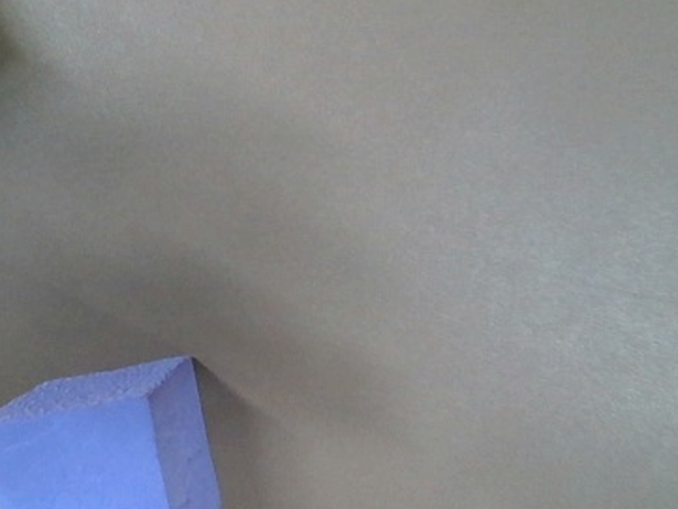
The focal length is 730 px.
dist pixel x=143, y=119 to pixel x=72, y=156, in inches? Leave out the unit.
1.2
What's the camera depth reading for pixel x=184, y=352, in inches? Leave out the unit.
10.5
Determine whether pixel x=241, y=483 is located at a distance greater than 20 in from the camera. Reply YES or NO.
NO
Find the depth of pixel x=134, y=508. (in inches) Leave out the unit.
8.3
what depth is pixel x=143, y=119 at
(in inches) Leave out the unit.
10.3
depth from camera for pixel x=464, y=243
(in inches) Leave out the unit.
10.3
